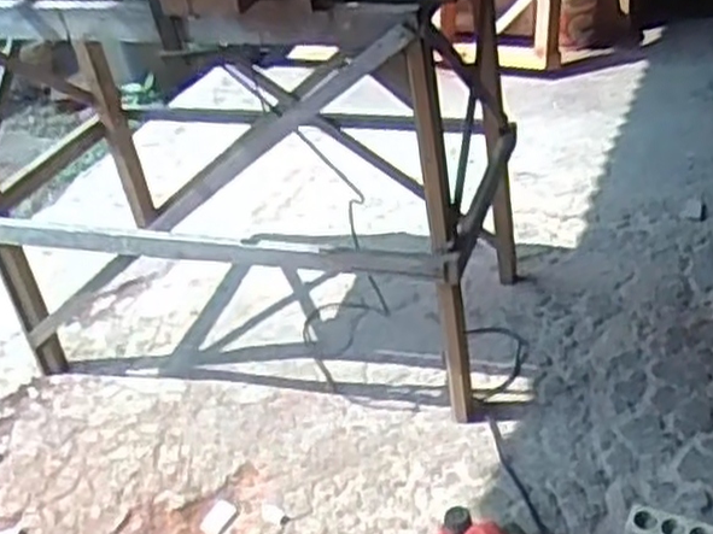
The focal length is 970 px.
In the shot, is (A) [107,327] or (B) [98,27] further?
(A) [107,327]

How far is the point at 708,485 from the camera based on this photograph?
155.3 cm

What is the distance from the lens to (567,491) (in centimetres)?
160.4

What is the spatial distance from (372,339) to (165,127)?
87.7 cm

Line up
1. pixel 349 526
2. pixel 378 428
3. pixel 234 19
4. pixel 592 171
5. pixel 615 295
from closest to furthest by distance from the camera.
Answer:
pixel 234 19 < pixel 349 526 < pixel 378 428 < pixel 615 295 < pixel 592 171

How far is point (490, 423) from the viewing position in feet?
5.720

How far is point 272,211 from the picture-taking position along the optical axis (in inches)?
98.31

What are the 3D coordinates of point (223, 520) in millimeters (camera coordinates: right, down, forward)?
(-214, 418, 1679)

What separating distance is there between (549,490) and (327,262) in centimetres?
52.9

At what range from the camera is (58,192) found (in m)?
2.652

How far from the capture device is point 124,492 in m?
1.769

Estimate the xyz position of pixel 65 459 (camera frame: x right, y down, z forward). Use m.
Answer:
(-0.514, 0.343, 1.853)

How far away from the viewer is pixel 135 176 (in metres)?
2.143

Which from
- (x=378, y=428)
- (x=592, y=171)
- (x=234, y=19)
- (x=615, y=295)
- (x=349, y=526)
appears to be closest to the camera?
(x=234, y=19)

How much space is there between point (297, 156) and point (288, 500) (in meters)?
1.040

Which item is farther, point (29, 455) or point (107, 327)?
point (107, 327)

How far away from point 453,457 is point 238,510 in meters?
0.369

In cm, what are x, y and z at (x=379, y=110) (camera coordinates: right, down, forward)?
(4.6, -31.5, 194.4)

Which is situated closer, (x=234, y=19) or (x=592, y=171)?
(x=234, y=19)

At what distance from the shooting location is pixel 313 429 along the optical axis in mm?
1808

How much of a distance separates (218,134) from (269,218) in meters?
0.256

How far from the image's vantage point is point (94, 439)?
1.875 metres

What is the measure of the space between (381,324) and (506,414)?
36.7cm
